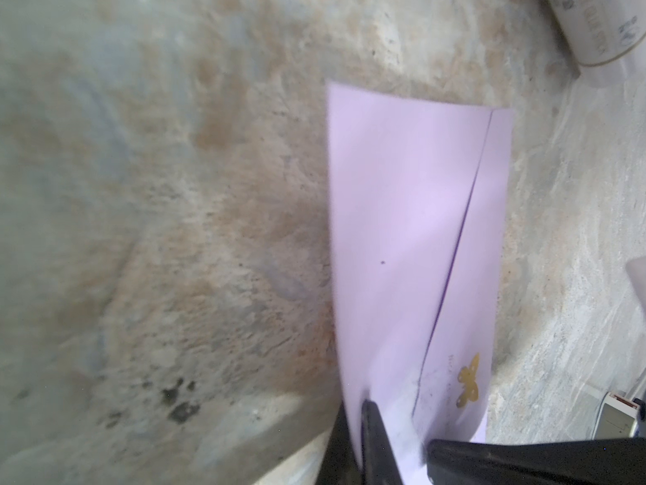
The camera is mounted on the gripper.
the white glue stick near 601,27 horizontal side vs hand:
right
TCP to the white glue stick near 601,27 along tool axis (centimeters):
6.7
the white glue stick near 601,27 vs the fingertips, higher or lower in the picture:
higher
